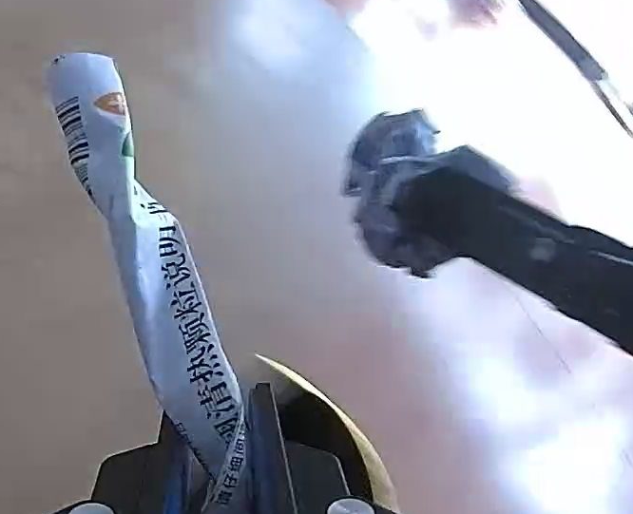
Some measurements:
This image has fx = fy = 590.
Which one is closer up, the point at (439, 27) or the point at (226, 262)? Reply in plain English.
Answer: The point at (226, 262).
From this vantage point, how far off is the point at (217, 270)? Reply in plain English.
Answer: Estimated at 22.2 centimeters.
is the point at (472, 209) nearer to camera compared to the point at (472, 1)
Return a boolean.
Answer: True
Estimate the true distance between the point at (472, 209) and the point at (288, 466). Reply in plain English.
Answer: Looks like 7.9 centimeters.
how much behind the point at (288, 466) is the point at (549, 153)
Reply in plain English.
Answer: Around 171.2 centimeters deeper.
